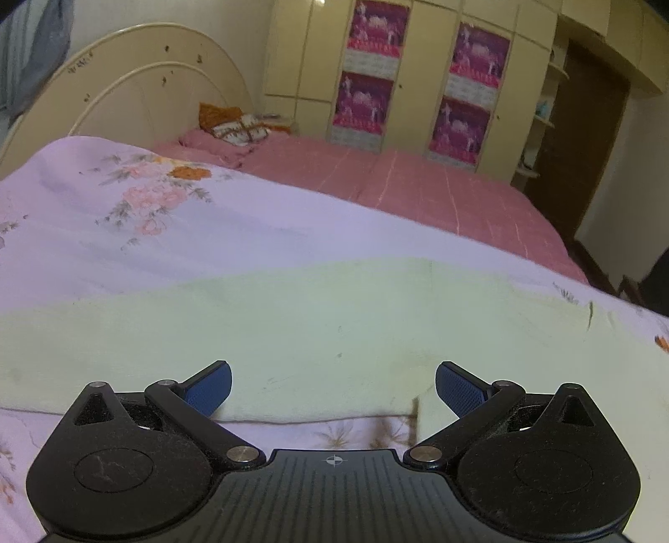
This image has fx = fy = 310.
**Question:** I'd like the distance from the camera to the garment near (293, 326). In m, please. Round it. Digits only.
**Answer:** 0.22

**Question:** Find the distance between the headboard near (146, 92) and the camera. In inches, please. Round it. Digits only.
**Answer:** 37

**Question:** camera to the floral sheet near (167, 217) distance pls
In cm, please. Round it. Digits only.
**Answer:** 28

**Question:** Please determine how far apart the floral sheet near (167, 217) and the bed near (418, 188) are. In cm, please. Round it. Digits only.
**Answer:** 114

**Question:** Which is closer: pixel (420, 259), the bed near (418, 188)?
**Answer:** pixel (420, 259)

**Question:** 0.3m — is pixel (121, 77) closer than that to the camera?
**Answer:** no

